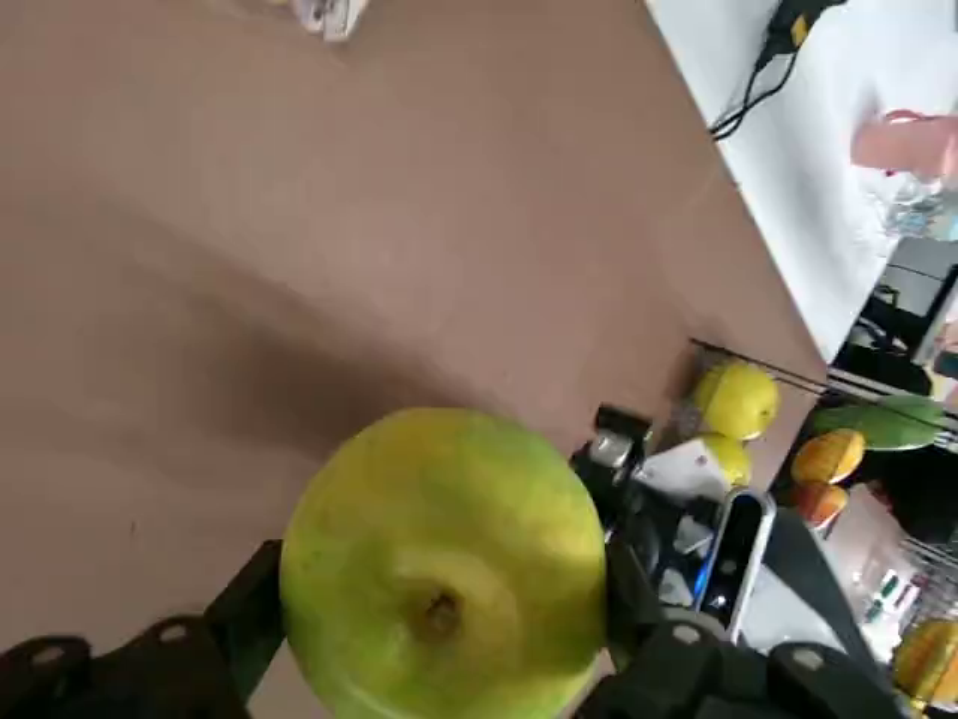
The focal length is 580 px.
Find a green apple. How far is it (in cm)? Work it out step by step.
Pixel: (443, 562)
Endpoints: (282, 563), (603, 563)
Size in pixels = 603 - 282 = 321 px
Actual size ≈ 7.1 cm
Depth = focal length · actual size / size in pixels = 580 · 7.1 / 321 = 12.8 cm
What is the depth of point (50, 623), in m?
0.41
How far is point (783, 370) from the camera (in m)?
1.03
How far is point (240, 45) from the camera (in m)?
0.37
